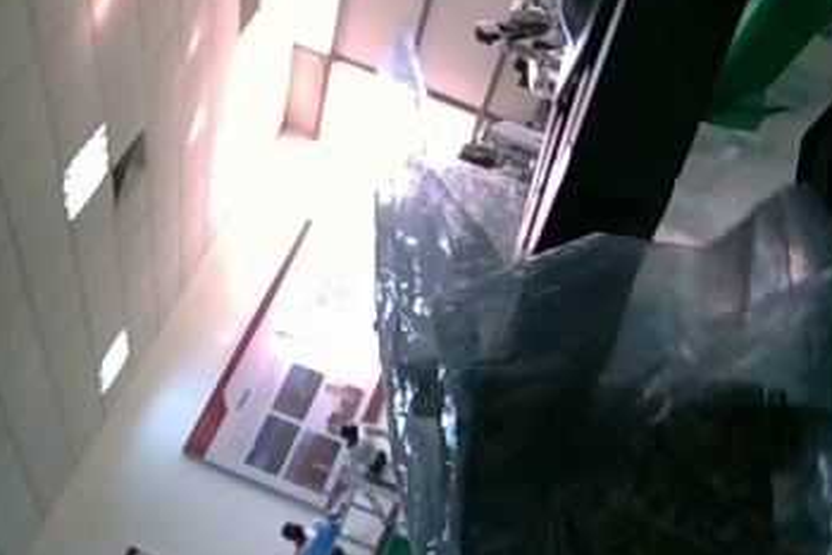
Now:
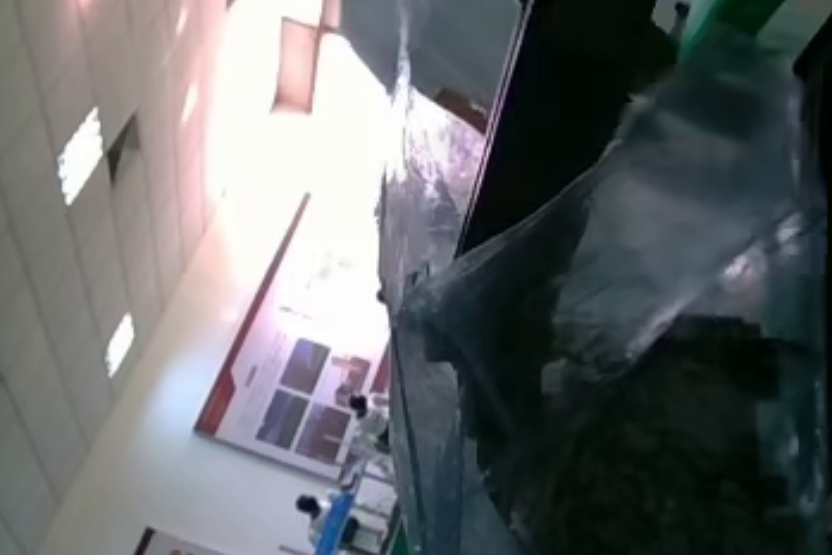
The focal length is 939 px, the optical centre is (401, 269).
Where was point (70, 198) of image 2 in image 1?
[73, 213]
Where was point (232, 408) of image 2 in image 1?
[222, 431]
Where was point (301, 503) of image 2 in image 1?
[287, 531]
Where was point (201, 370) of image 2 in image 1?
[193, 390]
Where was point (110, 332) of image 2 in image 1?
[105, 348]
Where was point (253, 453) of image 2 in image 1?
[242, 477]
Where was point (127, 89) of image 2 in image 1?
[136, 107]
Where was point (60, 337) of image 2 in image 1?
[55, 350]
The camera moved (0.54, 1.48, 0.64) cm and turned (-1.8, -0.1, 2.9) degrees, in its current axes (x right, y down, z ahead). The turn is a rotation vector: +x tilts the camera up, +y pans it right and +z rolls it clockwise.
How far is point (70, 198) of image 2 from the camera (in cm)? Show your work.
Same point in image 1: (73, 213)
Lens distortion: small
With the camera's turn undone = (73, 213) rotated by (1.8, 0.1, -2.9) degrees = (71, 200)
Parallax in y = 200 - 198 = 2 px, too small to triangulate
Depth by eye: about 652.5 cm
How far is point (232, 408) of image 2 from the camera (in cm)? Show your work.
Same point in image 1: (222, 431)
Lens distortion: small
With the camera's turn undone = (222, 431) rotated by (1.8, 0.1, -2.9) degrees = (232, 409)
Parallax in y = 409 - 408 = 1 px, too small to triangulate
Depth by eye: about 872.2 cm
